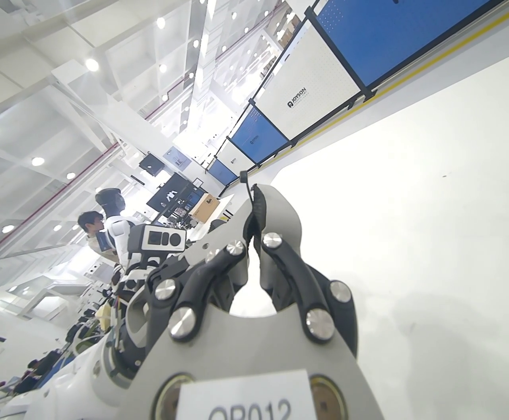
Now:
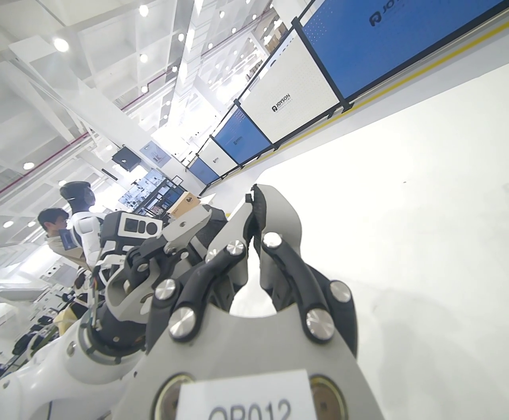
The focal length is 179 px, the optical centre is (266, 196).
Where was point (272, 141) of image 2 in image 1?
[289, 138]
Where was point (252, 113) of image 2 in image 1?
[267, 111]
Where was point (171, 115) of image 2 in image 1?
[190, 120]
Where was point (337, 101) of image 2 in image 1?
[358, 89]
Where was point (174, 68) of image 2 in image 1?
[191, 74]
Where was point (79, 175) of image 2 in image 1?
[112, 181]
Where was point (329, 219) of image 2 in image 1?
[352, 220]
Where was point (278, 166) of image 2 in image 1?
[295, 164]
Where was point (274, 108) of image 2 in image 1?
[290, 104]
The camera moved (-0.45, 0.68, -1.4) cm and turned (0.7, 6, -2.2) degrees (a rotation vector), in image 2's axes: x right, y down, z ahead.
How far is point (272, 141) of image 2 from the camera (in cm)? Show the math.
In image 1: (289, 138)
Lens distortion: small
Without the rotation = (289, 138) rotated by (-0.7, -6, 2.2) degrees = (272, 141)
Shift in x = 272 - 272 = 0 px, too small to triangulate
Depth ≈ 293.3 cm
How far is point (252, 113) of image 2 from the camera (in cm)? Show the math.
In image 1: (267, 111)
Lens distortion: small
Without the rotation = (267, 111) rotated by (-0.7, -6, 2.2) degrees = (251, 113)
Shift in x = 251 - 252 = -1 px, too small to triangulate
Depth ≈ 273.2 cm
